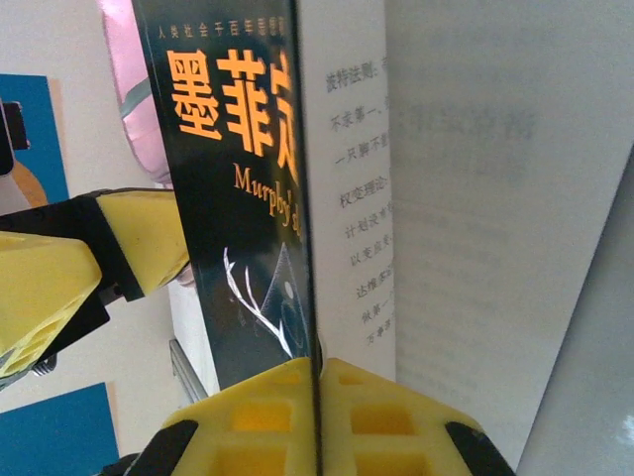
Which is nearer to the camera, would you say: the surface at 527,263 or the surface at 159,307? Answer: surface at 527,263
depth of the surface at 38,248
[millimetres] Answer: 122
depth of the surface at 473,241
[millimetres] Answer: 130
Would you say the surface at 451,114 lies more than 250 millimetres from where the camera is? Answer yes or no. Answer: no
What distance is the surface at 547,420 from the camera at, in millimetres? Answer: 117
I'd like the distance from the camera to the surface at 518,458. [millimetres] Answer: 127
